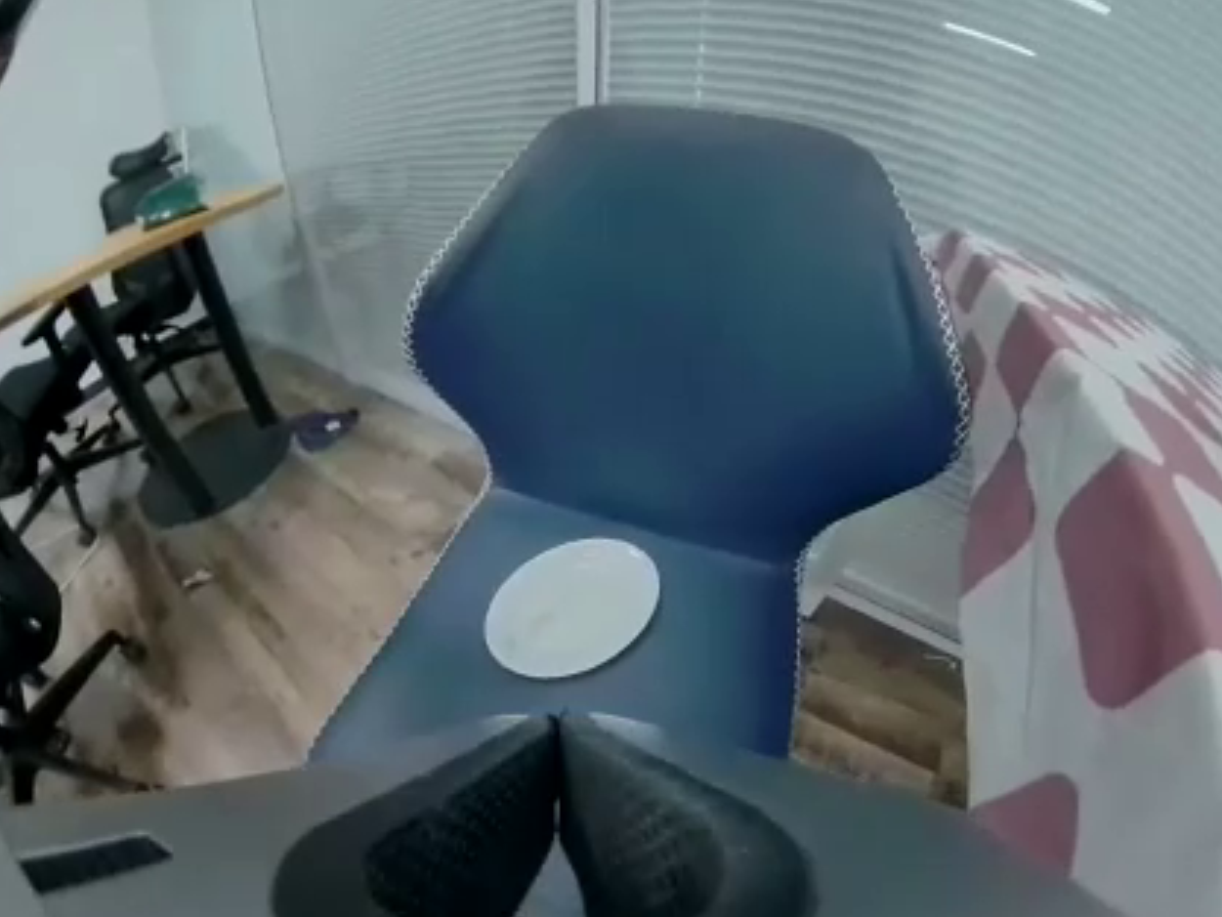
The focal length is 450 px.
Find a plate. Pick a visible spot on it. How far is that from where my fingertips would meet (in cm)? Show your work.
Where the fingertips would meet: pixel (531, 707), depth: about 10.7 cm
Plate: pixel (572, 610), depth: about 42.9 cm
Forward = object depth - fingertip depth = 42.9 - 10.7 = 32.2 cm
Right of the fingertips: about 2.0 cm
Down from the fingertips: about 5.8 cm
Total distance = sqrt(forward^2 + right^2 + down^2) = sqrt(32.2^2 + 2.0^2 + 5.8^2) = 32.8 cm
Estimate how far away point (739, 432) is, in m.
0.38
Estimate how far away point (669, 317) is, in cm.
34.9
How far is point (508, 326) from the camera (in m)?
0.39
